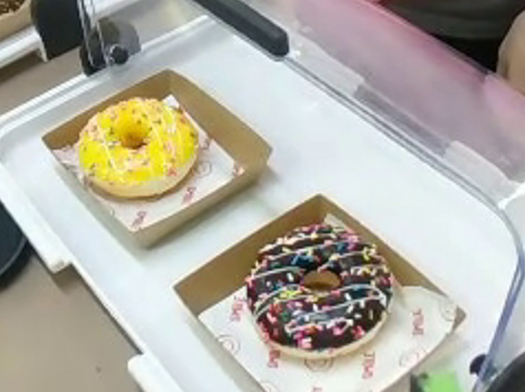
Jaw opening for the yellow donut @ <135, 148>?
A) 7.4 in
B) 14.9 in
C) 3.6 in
C) 3.6 in
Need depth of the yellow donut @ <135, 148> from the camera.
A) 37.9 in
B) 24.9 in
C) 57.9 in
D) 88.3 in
B) 24.9 in
